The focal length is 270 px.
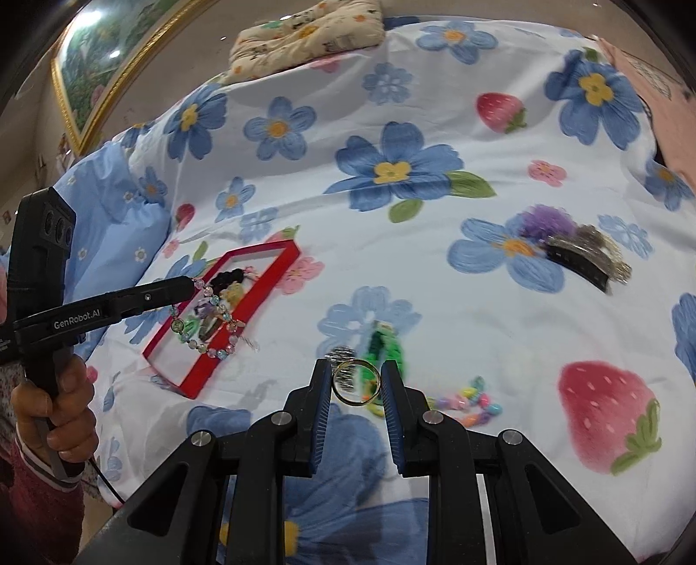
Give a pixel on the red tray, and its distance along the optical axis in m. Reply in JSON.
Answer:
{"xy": [261, 283], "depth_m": 0.366}

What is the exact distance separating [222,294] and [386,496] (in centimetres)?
36.5

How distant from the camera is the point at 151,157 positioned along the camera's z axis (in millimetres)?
607

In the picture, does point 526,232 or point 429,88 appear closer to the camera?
point 526,232

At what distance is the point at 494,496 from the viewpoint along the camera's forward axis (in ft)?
0.17

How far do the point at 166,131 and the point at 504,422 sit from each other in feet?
3.25

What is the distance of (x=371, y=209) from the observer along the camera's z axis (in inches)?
17.04

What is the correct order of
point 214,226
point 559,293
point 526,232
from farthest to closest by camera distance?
point 214,226, point 526,232, point 559,293

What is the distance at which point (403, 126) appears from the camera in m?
0.49

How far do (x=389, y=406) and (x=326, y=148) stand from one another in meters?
0.59

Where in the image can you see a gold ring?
[356,383]

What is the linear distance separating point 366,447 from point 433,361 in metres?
0.09

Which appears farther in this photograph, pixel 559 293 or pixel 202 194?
pixel 202 194

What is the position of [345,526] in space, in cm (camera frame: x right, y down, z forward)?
(-0.6, 15.0, 12.8)

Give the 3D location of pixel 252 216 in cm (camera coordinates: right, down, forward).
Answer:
(-23.3, -19.0, 57.0)

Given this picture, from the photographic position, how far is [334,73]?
0.44 metres

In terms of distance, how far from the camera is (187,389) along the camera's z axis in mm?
263

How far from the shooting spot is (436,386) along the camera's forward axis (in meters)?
0.20

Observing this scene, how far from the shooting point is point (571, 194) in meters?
0.32
